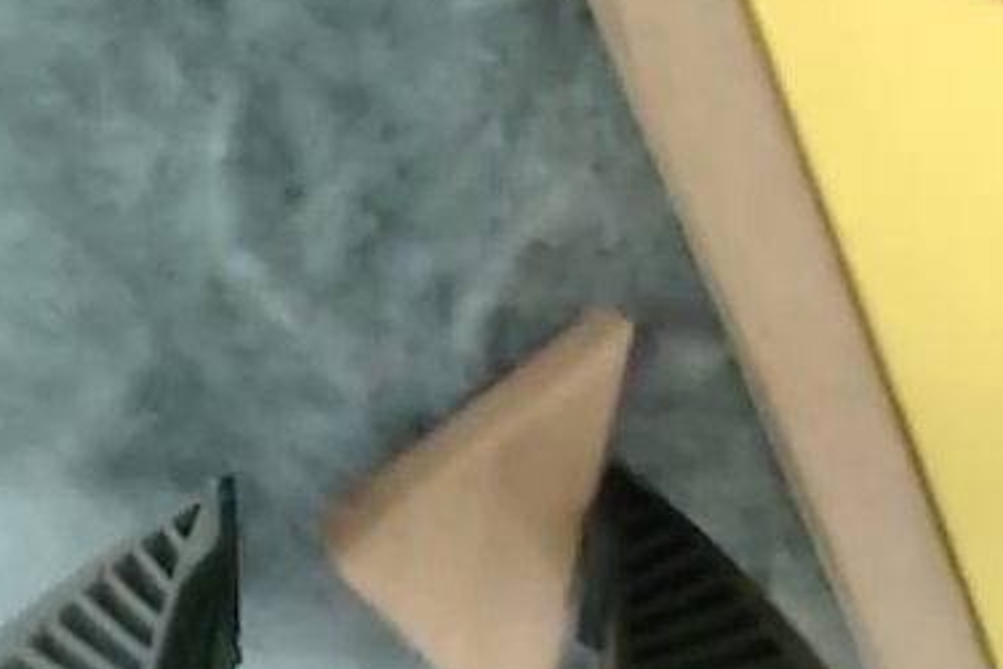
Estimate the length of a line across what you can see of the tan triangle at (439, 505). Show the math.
Actual span ≈ 2.0 cm
Edges: (362, 489), (581, 534)
Apparent span = sqrt((581 - 362)^2 + (534 - 489)^2) = 224 px
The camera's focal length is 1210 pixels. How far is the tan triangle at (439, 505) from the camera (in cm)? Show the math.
Depth = focal length * actual span / apparent span = 1210 * 2.0 / 224 = 10.8 cm
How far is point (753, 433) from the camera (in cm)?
10.7
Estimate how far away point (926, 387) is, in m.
0.097
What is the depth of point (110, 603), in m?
0.101
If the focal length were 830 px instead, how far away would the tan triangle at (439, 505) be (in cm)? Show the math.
Depth = focal length * actual span / apparent span = 830 * 2.0 / 224 = 7.4 cm
